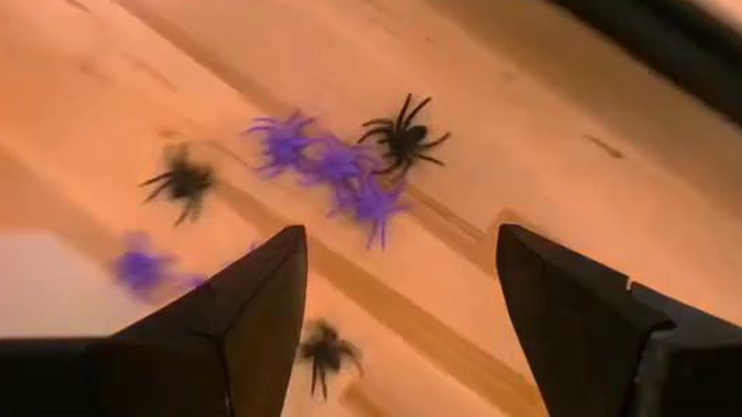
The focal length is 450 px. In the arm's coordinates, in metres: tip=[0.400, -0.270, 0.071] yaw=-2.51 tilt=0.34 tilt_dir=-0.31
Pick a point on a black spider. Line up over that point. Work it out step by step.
Black spider: pixel (403, 138)
Spot straight below the gripper: (431, 198)
Gap right in the picture ≈ -0.011 m
Gap up in the picture ≈ 0.023 m
Picture right, in the arm's axes = (cos(yaw), sin(yaw)) = (cos(-2.51), sin(-2.51)) = (-0.807, -0.590)
Picture up, in the arm's axes = (-sin(yaw), cos(yaw)) = (0.590, -0.807)
Move = gap right × picture right + gap up × picture up = -0.011 × (-0.807, -0.590) + 0.023 × (0.590, -0.807) = (0.022, -0.012) m
Goal = tip + move = (0.400, -0.270) + (0.022, -0.012) = (0.422, -0.282) m
Distance to move = √(0.022² + (-0.012)²) = 0.025 m
Lined up already (within 0.02 m)? 0.025 ≥ 0.02, so no
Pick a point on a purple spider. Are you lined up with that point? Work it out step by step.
Purple spider: pixel (285, 142)
Spot straight below the gripper: (431, 198)
Gap right in the picture ≈ -0.060 m
Gap up in the picture ≈ 0.021 m
Picture right, in the arm's axes = (cos(yaw), sin(yaw)) = (cos(-2.51), sin(-2.51)) = (-0.807, -0.590)
Picture up, in the arm's axes = (-sin(yaw), cos(yaw)) = (0.590, -0.807)
Move = gap right × picture right + gap up × picture up = -0.060 × (-0.807, -0.590) + 0.021 × (0.590, -0.807) = (0.061, 0.018) m
Goal = tip + move = (0.400, -0.270) + (0.061, 0.018) = (0.461, -0.252) m
Distance to move = √(0.061² + 0.018²) = 0.064 m
Lined up (within 0.02 m)? 0.064 ≥ 0.02, so no
